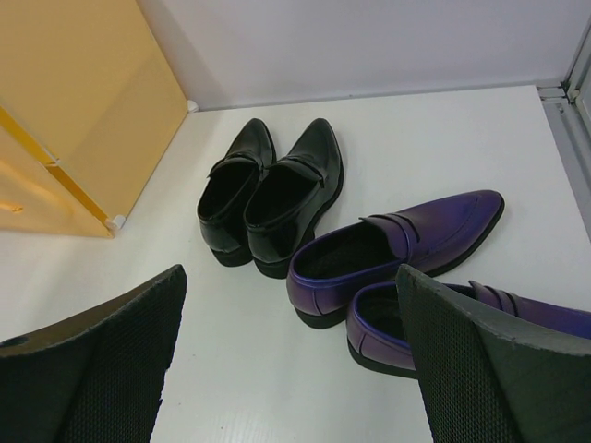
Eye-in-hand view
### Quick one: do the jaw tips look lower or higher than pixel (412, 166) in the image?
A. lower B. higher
A. lower

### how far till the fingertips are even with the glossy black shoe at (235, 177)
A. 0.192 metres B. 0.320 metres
B. 0.320 metres

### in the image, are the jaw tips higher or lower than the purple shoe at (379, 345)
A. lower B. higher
B. higher

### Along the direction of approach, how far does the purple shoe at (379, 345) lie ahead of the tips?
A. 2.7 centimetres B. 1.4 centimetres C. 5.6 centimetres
C. 5.6 centimetres

